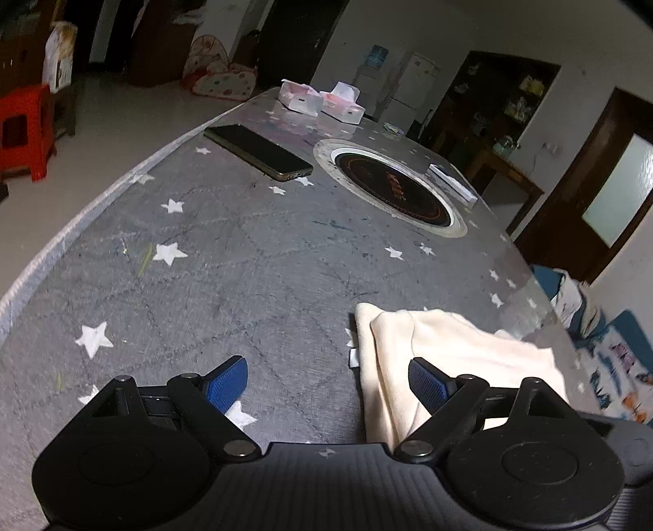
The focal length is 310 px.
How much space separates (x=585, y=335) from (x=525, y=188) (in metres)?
1.465

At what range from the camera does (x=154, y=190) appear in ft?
0.830

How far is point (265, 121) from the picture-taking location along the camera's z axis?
526 millimetres

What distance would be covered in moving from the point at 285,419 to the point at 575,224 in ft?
9.211

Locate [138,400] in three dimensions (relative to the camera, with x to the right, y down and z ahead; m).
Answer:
(-0.055, 0.033, 0.071)

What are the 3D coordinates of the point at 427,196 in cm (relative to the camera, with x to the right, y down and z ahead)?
(19.8, -18.2, 57.0)

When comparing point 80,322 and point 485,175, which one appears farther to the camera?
point 485,175

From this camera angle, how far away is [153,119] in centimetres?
190.7

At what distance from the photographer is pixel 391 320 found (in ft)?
0.710

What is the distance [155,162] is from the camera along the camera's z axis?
28.8cm

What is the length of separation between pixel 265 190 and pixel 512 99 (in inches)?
151.52

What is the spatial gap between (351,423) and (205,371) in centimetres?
9.3

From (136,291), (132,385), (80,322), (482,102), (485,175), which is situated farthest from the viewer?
(482,102)

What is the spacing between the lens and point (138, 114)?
188.9 cm

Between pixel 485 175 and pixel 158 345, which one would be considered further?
pixel 485 175

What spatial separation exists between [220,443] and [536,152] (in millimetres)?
3187

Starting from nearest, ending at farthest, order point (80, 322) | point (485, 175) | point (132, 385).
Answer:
1. point (132, 385)
2. point (80, 322)
3. point (485, 175)

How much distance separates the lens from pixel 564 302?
1024 mm

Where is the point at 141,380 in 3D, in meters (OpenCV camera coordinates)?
(-0.103, 0.052, 0.139)

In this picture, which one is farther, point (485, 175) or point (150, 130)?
point (485, 175)

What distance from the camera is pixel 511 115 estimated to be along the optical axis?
2.611 m

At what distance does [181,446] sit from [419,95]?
16.122ft

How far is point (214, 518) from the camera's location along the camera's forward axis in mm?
39
